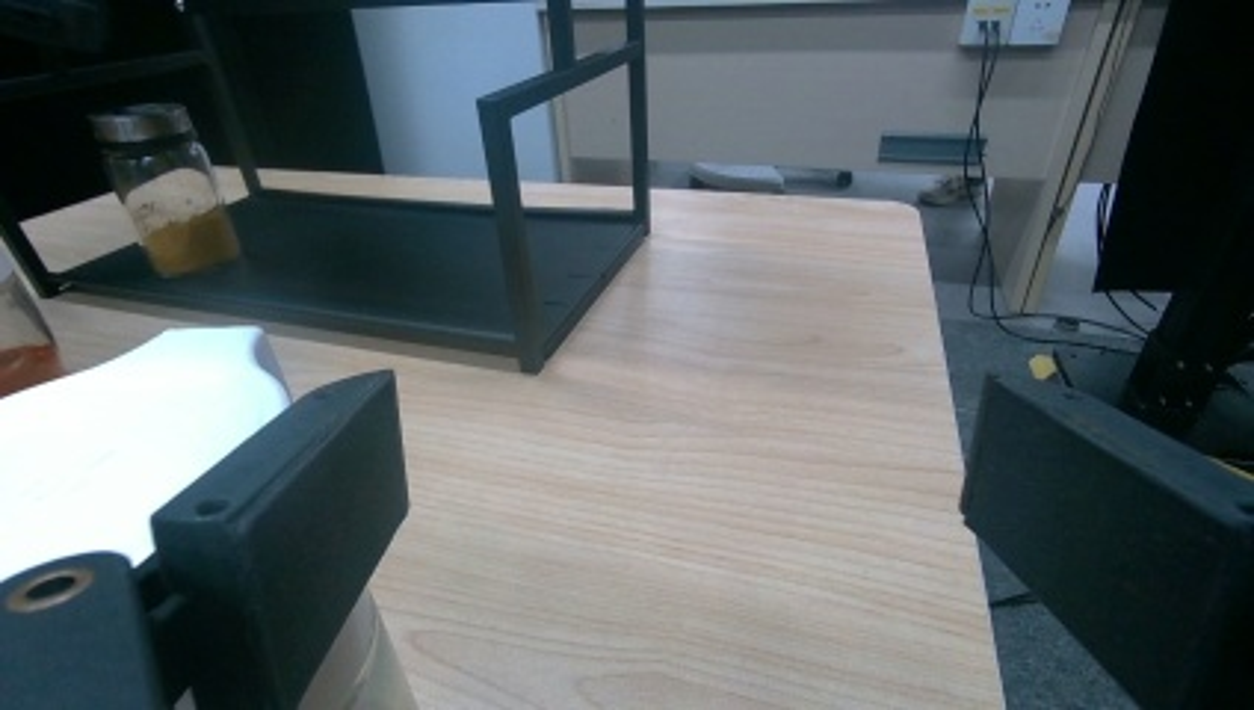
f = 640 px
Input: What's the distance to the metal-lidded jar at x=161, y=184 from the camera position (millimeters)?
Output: about 473mm
